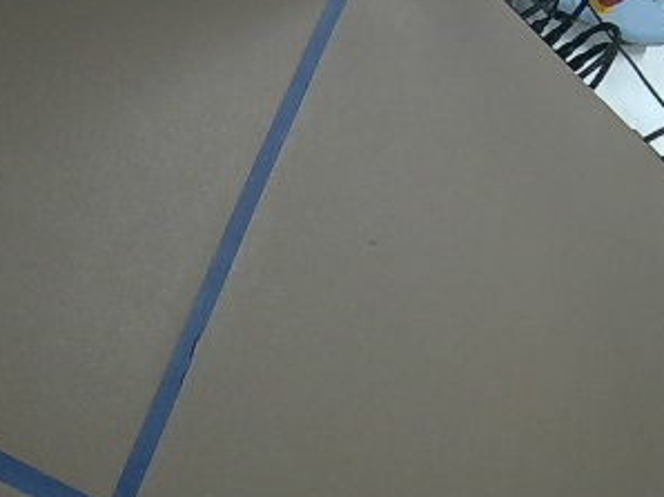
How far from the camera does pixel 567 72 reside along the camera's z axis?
68.4 cm

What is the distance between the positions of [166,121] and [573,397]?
295 millimetres

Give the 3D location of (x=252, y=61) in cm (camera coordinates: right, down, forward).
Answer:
(-3.9, -9.2, 51.7)

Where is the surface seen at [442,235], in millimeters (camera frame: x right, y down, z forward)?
(61, -7, 572)

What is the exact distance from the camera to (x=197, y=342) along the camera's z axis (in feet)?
1.506

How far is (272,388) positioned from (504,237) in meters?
0.193

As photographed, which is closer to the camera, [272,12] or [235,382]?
[235,382]

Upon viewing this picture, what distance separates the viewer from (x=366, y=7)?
57.5cm

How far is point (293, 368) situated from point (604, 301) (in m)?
0.253

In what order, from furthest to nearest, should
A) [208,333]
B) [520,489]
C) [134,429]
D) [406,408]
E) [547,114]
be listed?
[547,114] > [520,489] > [406,408] > [208,333] > [134,429]

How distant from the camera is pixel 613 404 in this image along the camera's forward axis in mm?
633

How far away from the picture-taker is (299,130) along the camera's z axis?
52.5 cm

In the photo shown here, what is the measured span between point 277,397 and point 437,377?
105mm

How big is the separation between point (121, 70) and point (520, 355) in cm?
27.3

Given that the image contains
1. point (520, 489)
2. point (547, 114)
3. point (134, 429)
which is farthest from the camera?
point (547, 114)

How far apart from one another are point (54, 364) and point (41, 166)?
8.2cm

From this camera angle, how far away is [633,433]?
2.096ft

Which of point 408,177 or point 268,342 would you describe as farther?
point 408,177

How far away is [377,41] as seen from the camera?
0.576m

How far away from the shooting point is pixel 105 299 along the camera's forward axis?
0.437m

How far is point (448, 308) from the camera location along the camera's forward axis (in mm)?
561

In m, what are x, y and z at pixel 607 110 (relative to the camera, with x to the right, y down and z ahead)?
(0.188, -0.095, 0.701)

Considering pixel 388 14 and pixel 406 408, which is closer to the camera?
pixel 406 408
